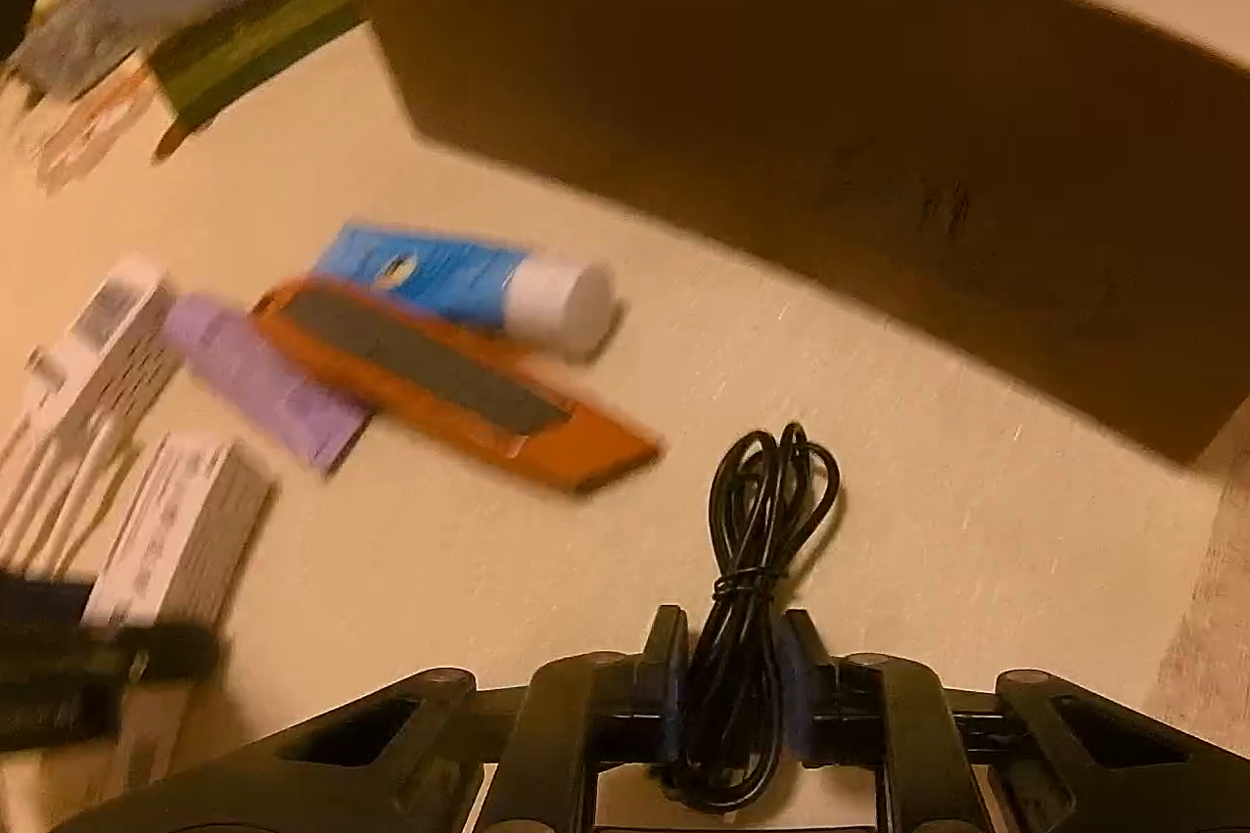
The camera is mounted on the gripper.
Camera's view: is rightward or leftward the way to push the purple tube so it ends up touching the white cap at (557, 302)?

rightward

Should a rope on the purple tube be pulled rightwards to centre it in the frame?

yes

